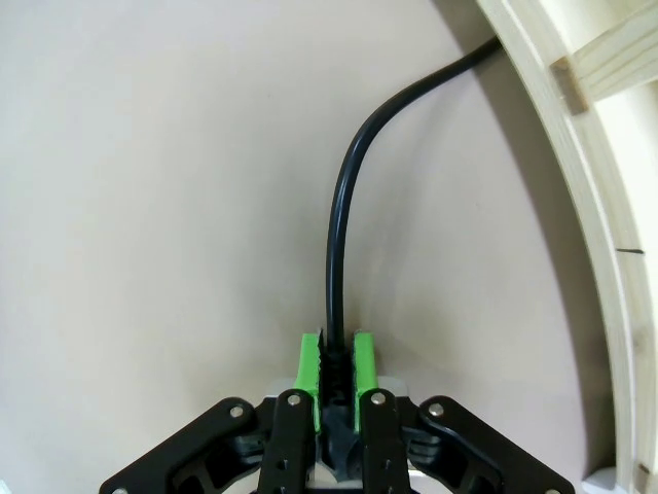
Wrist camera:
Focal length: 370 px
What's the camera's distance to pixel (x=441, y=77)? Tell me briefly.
Maybe 15.4 centimetres.
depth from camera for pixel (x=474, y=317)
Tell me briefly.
Approximately 16.5 centimetres.
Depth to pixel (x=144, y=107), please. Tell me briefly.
The depth is 15.6 centimetres.
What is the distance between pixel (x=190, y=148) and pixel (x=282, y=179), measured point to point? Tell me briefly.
About 4.6 centimetres apart.
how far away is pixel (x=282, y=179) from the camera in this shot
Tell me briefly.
It's about 16.0 centimetres away.
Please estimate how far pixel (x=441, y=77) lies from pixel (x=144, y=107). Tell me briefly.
About 14.3 centimetres apart.
